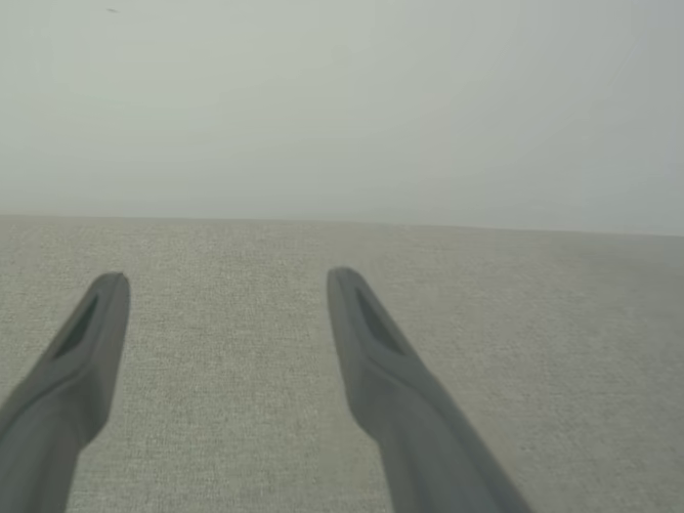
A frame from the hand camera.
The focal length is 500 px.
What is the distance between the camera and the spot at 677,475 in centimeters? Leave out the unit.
26.8
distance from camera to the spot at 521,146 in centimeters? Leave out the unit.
68.6
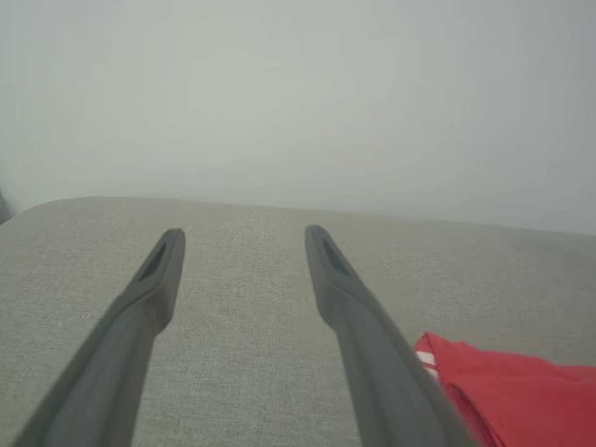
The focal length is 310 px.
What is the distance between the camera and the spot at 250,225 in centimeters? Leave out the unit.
40.2
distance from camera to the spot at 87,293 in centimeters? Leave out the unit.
25.8
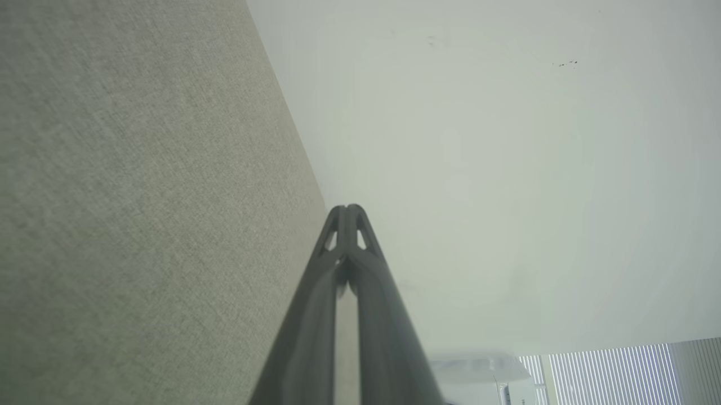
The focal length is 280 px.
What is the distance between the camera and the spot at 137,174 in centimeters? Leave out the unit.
15.3
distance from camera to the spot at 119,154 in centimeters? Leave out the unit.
14.5
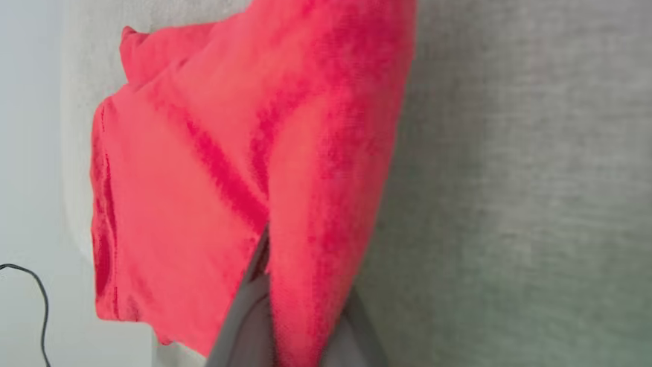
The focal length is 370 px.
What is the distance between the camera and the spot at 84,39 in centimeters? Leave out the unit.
35.4
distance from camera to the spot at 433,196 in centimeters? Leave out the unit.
10.7
